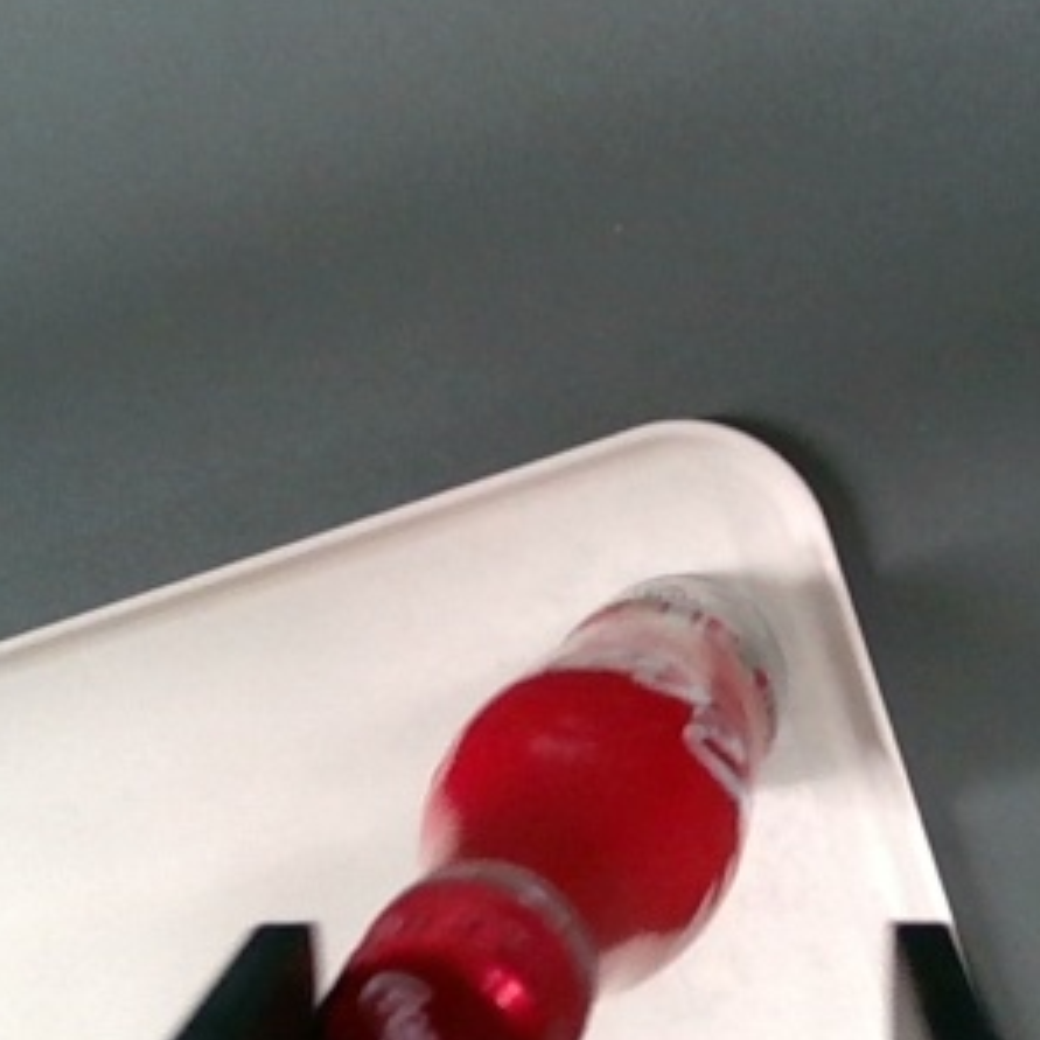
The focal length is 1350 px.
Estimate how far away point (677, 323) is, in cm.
31.0
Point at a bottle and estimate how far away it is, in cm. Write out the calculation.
Location: (590, 796)
Opposite edges: (443, 762), (663, 957)
Size in the image = sqrt((663 - 443)**2 + (957 - 762)**2) = 294 px
Actual size ~ 4.3 cm
Distance = focal length * actual size / size in the image = 1350 * 4.3 / 294 = 19.7 cm
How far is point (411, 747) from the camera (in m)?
0.329
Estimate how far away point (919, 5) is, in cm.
29.6
